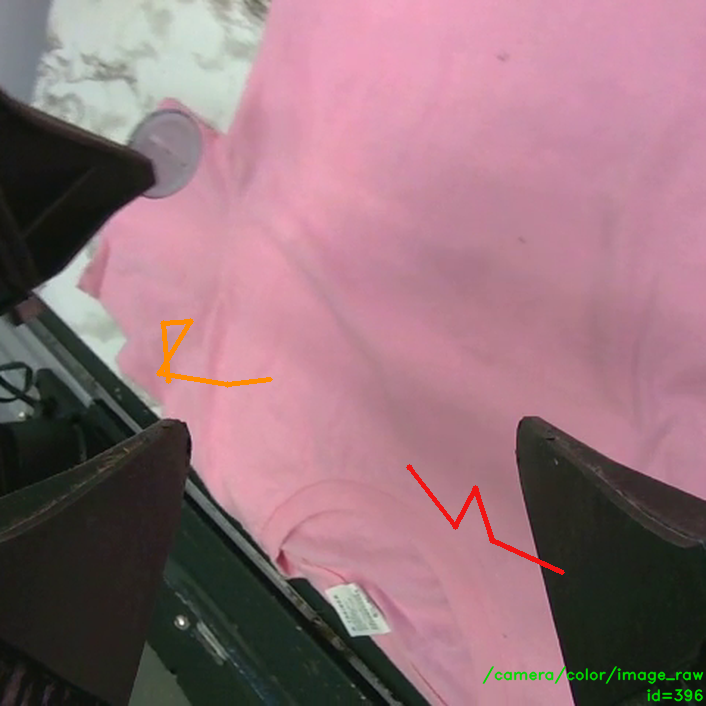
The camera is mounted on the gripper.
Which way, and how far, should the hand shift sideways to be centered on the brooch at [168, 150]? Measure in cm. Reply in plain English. Maybe 8.8 cm left.
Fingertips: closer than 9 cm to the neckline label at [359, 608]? No
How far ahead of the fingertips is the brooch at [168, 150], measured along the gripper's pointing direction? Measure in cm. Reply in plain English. 16.4 cm ahead.
